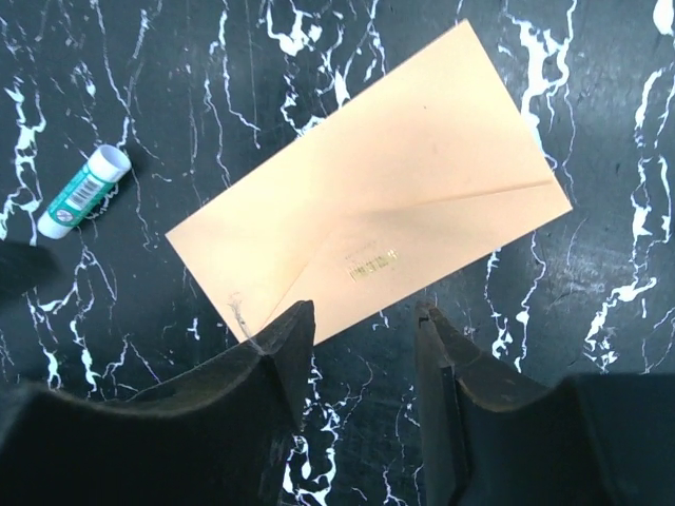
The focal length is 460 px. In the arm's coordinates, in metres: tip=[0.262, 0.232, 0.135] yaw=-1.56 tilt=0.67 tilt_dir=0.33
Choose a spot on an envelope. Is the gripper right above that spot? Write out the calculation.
Envelope: pixel (412, 183)
Where the gripper would land: (417, 240)
Offset right in the picture ≈ -0.003 m
Offset up in the picture ≈ 0.032 m
Picture right, in the arm's axes = (cos(yaw), sin(yaw)) = (cos(-1.56), sin(-1.56)) = (0.011, -1.000)
Picture up, in the arm's axes = (-sin(yaw), cos(yaw)) = (1.000, 0.011)
Move = offset right * picture right + offset up * picture up = -0.003 * (0.011, -1.000) + 0.032 * (1.000, 0.011) = (0.032, 0.003) m
Target = tip + move = (0.262, 0.232) + (0.032, 0.003) = (0.294, 0.235) m
Length of the move = sqrt(0.032^2 + 0.003^2) = 0.032 m
Lined up (within 0.02 m)? 0.032 >= 0.02, so no
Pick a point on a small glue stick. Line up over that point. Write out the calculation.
Small glue stick: pixel (105, 166)
Where the gripper would land: (417, 240)
Offset right in the picture ≈ -0.186 m
Offset up in the picture ≈ 0.042 m
Picture right, in the arm's axes = (cos(yaw), sin(yaw)) = (cos(-1.56), sin(-1.56)) = (0.011, -1.000)
Picture up, in the arm's axes = (-sin(yaw), cos(yaw)) = (1.000, 0.011)
Move = offset right * picture right + offset up * picture up = -0.186 * (0.011, -1.000) + 0.042 * (1.000, 0.011) = (0.040, 0.186) m
Target = tip + move = (0.262, 0.232) + (0.040, 0.186) = (0.302, 0.418) m
Length of the move = sqrt(0.040^2 + 0.186^2) = 0.190 m
Lined up to begin with (within 0.02 m)? 0.190 >= 0.02, so no
